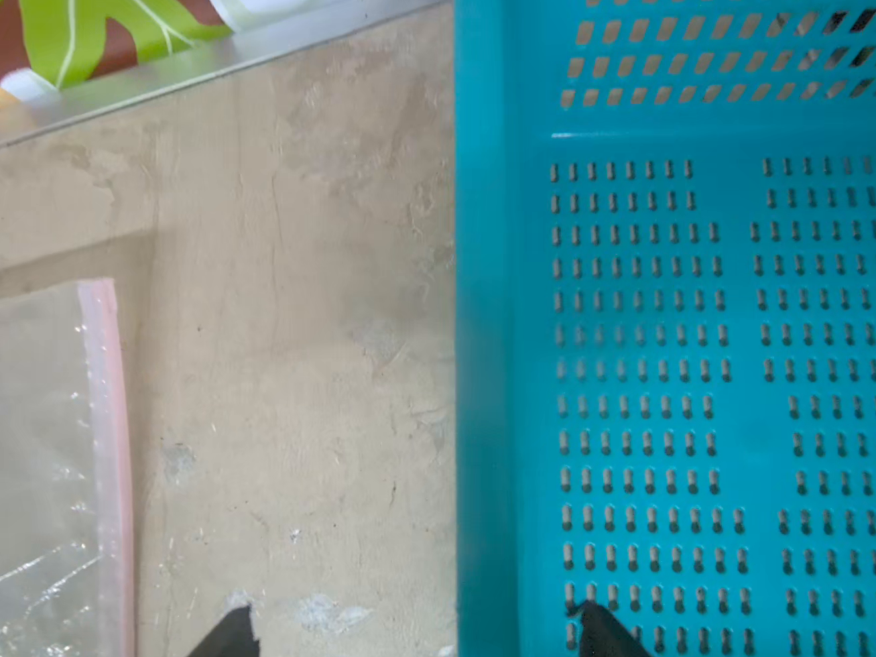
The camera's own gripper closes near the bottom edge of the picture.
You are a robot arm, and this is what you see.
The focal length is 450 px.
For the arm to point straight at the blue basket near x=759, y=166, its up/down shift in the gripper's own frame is 3.0 inches up.
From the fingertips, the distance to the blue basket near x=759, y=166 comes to 9.7 inches.
